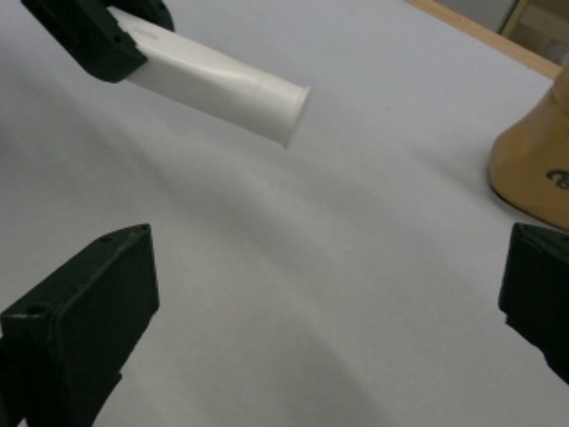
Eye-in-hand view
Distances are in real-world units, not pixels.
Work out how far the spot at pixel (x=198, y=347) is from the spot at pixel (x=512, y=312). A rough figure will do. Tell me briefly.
Approximately 11cm.
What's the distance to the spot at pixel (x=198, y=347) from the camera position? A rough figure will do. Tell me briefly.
Somewhere near 15cm.
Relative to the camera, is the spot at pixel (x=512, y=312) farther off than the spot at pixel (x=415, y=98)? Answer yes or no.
No.
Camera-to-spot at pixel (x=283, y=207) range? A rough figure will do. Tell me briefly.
I'd say 20cm.
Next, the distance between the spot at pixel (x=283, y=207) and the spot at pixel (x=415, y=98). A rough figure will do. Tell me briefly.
Roughly 15cm in a straight line.
